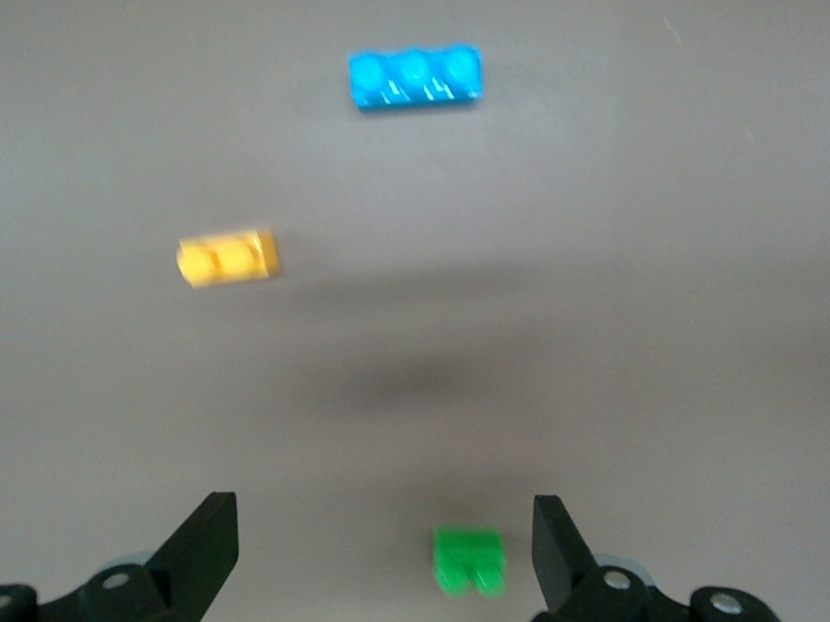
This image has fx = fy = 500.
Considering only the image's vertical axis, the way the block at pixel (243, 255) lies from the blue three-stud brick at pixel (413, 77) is down.
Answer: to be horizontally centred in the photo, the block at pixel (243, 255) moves right.
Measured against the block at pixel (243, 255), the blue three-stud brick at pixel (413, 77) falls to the right in the image.
